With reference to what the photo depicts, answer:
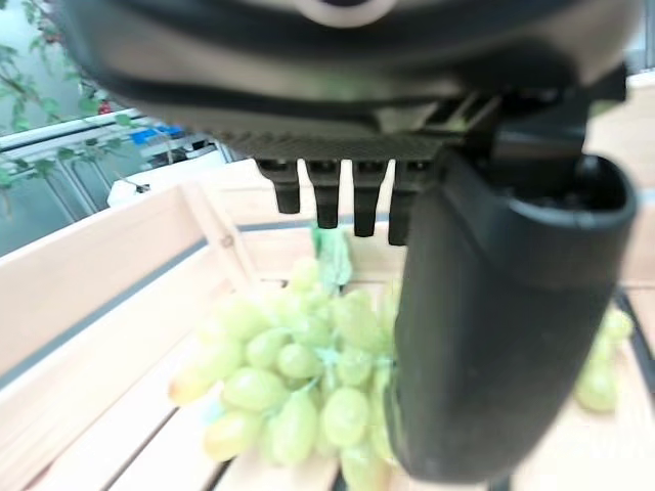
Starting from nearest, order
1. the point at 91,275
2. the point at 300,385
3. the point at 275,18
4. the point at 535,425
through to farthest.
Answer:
the point at 275,18 < the point at 535,425 < the point at 300,385 < the point at 91,275

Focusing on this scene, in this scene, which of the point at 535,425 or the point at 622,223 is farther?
the point at 535,425

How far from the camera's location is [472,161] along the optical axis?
54 millimetres

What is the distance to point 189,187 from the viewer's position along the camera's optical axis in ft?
1.003

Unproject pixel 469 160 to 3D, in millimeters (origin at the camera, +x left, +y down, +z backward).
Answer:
(-22, -17, -54)

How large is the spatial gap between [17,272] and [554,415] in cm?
29.5

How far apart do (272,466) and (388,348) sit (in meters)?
0.085

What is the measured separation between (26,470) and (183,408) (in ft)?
0.332

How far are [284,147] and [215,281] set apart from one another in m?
0.274

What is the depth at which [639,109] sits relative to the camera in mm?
158

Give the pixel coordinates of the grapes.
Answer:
(298, 378)

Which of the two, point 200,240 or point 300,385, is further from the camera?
point 200,240

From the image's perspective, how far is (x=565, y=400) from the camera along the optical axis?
0.063m

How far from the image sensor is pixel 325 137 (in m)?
0.063

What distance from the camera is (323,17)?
0.134 ft

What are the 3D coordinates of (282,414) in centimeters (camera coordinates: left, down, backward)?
(2.9, 7.7, -14.9)

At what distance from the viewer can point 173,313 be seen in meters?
0.278

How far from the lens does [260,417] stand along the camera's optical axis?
155 mm
